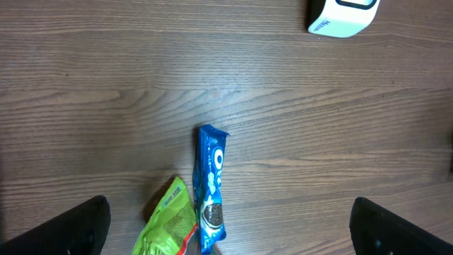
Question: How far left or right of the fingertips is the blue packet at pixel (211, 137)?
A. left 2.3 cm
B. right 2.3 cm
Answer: A

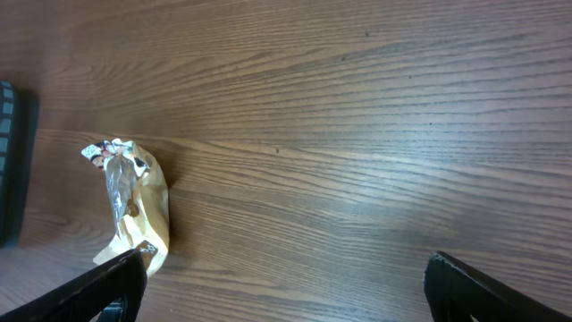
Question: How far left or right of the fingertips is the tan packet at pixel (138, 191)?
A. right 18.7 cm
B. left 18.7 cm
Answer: B

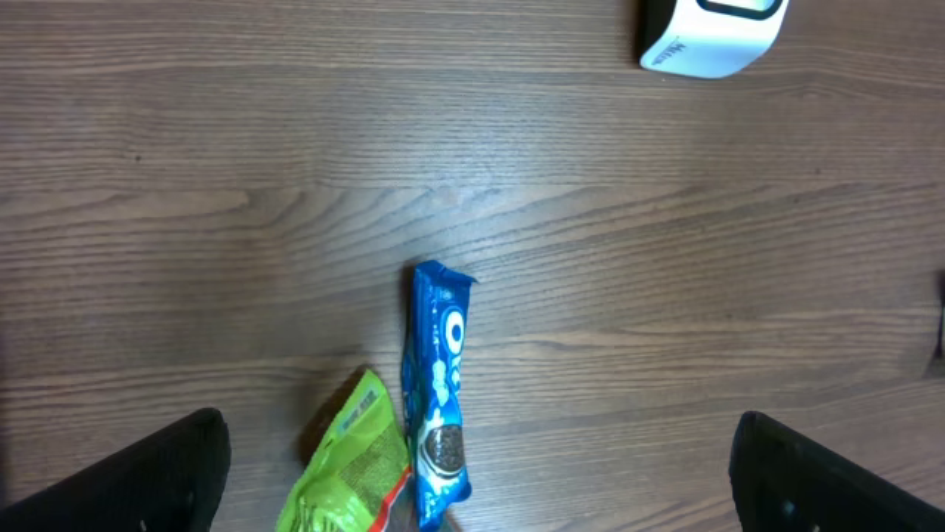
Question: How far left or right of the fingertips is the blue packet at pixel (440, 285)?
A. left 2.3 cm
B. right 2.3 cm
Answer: A

